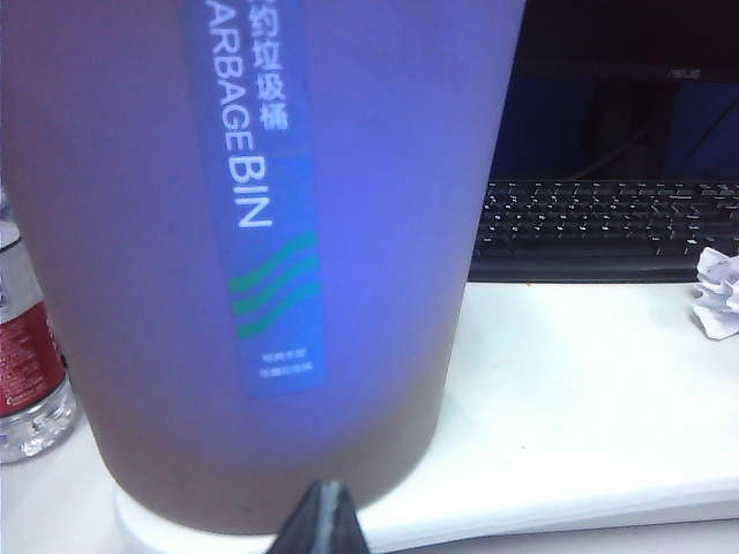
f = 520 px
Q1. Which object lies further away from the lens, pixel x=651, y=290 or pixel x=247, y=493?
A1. pixel x=651, y=290

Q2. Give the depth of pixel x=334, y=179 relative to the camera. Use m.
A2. 0.122

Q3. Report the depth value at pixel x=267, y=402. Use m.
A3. 0.153

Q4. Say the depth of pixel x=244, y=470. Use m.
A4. 0.168

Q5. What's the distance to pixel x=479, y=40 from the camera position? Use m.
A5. 0.125

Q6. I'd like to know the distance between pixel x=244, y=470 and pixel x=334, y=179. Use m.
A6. 0.102

